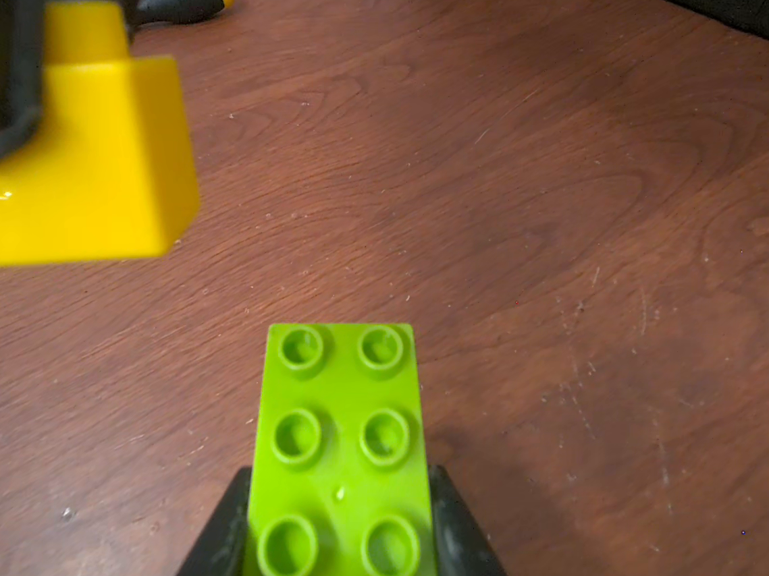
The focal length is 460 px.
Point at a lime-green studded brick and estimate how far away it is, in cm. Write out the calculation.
Location: (342, 542)
Edge pixels: (253, 467), (426, 467)
Apparent span = 426 - 253 = 173 px
Actual span ≈ 3.0 cm
Depth = focal length * actual span / apparent span = 460 * 3.0 / 173 = 8.0 cm
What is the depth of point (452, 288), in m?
0.173
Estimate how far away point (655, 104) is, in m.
0.229
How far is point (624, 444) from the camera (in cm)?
13.5
